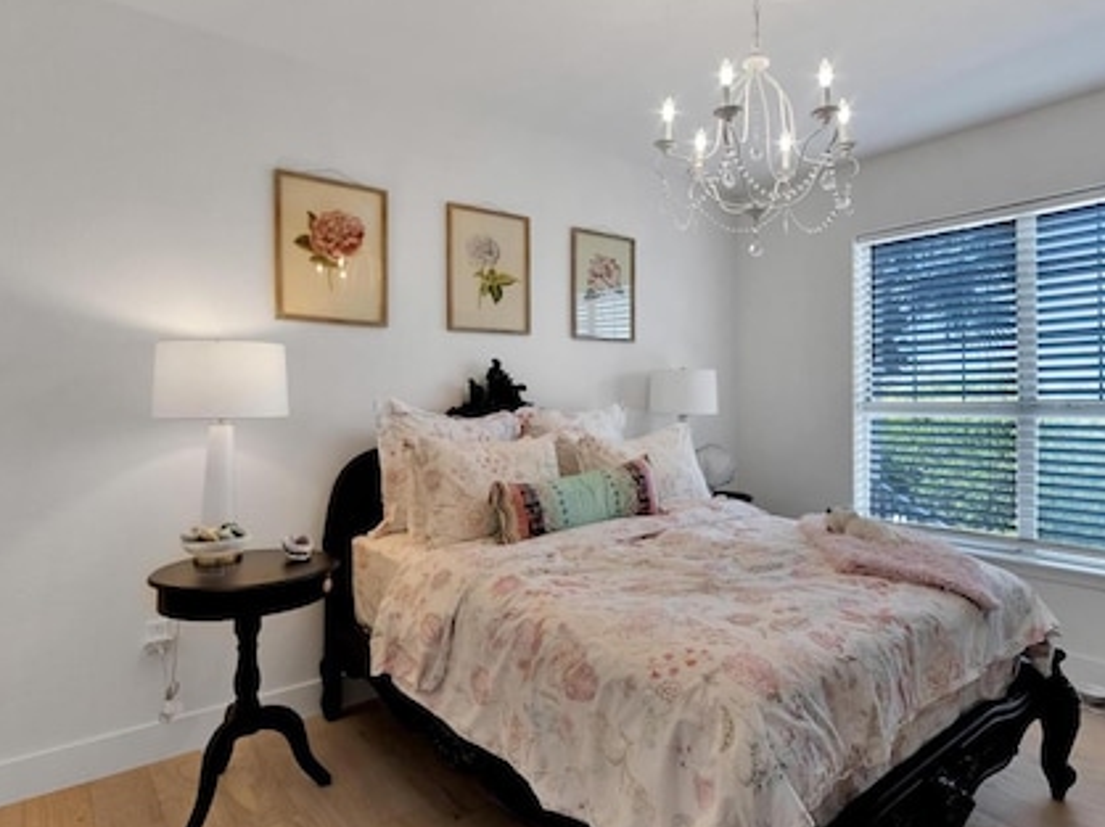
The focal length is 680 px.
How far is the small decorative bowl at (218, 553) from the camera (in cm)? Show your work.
Edge pixels: (184, 550), (245, 547)
Physical size ≈ 19.4 cm
Size in the image = √((245 − 184)² + (550 − 547)²) = 61 px
Distance from the camera = focal length × physical size / size in the image = 680 × 19.4 / 61 = 216.3 cm
